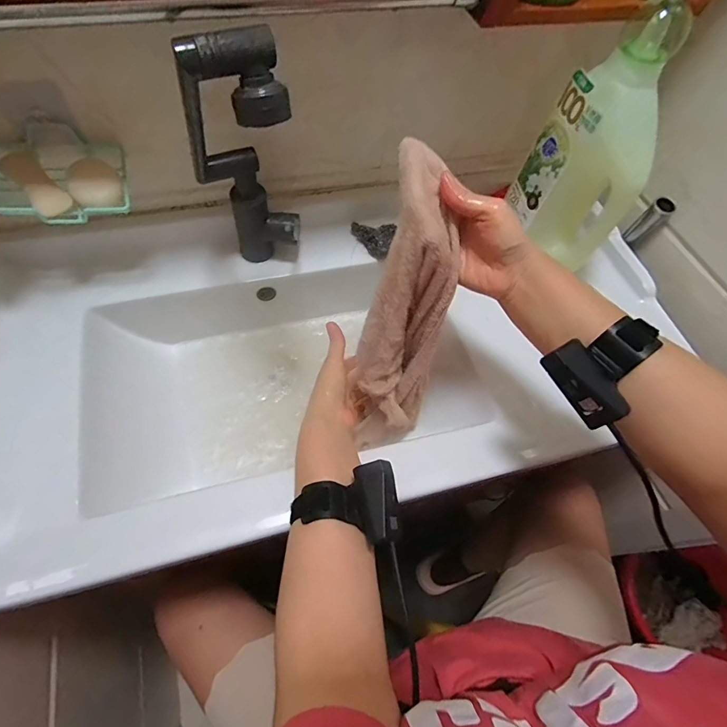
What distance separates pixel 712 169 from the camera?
0.565 meters

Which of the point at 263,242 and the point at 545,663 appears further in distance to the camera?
the point at 263,242

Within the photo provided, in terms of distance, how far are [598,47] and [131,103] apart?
1.925ft

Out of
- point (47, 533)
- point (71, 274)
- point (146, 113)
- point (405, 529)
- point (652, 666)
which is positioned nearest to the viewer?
point (652, 666)

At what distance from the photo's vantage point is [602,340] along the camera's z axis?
0.343 metres

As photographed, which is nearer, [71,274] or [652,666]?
[652,666]

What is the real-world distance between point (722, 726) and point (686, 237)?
590 millimetres

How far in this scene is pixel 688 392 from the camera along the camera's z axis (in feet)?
1.013

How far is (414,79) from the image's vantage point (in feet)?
1.719

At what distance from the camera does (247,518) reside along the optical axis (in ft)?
1.488

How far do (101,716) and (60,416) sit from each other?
1.689ft

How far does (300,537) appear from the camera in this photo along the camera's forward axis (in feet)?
1.128

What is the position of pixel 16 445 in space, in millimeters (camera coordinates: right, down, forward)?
(-375, 88, 412)

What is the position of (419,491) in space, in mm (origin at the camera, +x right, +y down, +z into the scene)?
(59, 143, 450)

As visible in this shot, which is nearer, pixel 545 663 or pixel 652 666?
pixel 652 666

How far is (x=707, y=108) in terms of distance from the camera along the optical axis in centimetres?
55.8

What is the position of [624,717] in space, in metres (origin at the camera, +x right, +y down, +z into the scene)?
(0.155, 0.213, 0.248)

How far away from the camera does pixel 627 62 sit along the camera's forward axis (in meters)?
0.442

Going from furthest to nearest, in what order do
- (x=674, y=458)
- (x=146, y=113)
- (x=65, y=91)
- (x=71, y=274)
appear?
1. (x=71, y=274)
2. (x=146, y=113)
3. (x=65, y=91)
4. (x=674, y=458)

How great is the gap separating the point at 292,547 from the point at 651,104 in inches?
22.98

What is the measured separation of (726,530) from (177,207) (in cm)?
68.6

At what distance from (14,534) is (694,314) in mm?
878

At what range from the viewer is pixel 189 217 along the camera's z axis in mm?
581
